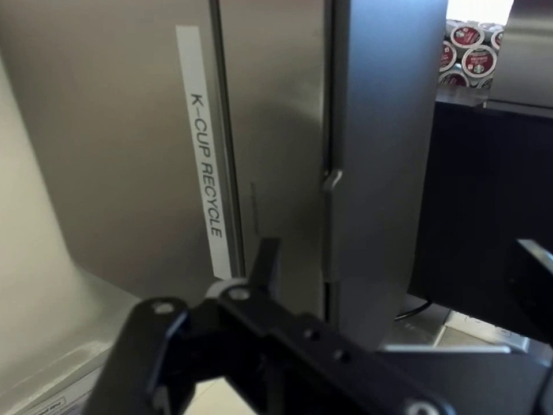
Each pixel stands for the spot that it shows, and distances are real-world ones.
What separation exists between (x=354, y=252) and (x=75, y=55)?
16.1 centimetres

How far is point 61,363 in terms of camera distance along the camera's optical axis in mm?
339

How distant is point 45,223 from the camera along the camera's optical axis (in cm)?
30.0

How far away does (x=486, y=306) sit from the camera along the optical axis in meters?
0.465

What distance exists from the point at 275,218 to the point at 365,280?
0.207 ft

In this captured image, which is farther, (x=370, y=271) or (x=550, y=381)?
(x=370, y=271)

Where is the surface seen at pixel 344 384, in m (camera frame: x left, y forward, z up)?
(-0.012, 0.075, -0.032)

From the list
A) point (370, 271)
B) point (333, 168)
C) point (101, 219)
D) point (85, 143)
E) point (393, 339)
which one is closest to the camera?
point (333, 168)

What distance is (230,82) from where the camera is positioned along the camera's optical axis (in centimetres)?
16.1

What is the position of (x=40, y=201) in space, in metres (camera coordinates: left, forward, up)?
(0.154, 0.293, 0.004)

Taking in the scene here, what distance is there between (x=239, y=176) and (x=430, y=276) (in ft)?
1.298

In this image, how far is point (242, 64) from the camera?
154 millimetres

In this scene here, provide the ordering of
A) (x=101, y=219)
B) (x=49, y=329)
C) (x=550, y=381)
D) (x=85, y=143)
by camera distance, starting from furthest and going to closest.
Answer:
(x=49, y=329) → (x=101, y=219) → (x=85, y=143) → (x=550, y=381)

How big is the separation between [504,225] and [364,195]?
1.020 ft

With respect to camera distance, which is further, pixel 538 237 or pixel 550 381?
pixel 538 237

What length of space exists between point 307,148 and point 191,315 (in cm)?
7.1

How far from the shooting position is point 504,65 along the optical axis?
43.3 cm

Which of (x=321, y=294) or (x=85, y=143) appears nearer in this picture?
(x=321, y=294)

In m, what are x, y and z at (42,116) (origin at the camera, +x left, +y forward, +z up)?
(0.133, 0.255, 0.052)

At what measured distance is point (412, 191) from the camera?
0.236m

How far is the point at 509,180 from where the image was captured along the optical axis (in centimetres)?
40.0

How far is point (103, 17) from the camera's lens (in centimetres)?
18.7

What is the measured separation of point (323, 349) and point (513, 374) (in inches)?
1.59
